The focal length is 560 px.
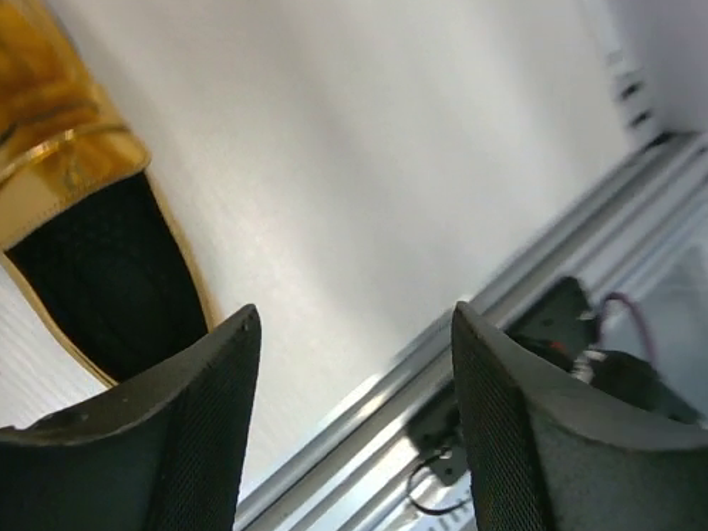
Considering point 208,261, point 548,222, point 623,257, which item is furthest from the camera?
point 623,257

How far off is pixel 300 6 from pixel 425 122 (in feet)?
0.376

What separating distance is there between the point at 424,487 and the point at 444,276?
16.8 cm

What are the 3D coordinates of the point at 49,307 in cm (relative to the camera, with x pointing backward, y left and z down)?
(-26.9, 14.7, 2.0)

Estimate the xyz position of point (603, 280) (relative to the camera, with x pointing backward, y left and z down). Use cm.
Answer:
(-48.9, -22.0, 1.3)

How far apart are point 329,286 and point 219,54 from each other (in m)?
0.161

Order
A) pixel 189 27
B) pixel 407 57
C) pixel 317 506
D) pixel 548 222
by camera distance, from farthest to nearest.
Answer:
pixel 548 222 > pixel 317 506 > pixel 407 57 > pixel 189 27

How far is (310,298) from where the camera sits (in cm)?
37.4

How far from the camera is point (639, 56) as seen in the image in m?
0.496

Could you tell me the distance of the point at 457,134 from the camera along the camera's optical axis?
1.314ft

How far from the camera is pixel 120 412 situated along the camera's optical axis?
3.17 inches

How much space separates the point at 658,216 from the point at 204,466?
0.523m

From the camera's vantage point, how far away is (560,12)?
0.421 metres

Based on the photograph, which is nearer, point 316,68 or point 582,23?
point 316,68

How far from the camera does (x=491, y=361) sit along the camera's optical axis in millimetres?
102

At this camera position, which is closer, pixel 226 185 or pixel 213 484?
pixel 213 484

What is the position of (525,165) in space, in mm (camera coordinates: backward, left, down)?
(-433, -134, -79)

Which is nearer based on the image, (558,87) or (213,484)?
(213,484)

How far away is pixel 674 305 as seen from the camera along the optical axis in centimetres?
55.2

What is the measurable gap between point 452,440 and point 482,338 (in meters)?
0.349

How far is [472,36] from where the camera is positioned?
1.283 feet

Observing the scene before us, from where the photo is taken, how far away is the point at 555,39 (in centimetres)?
42.3

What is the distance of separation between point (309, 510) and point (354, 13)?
34.3 centimetres
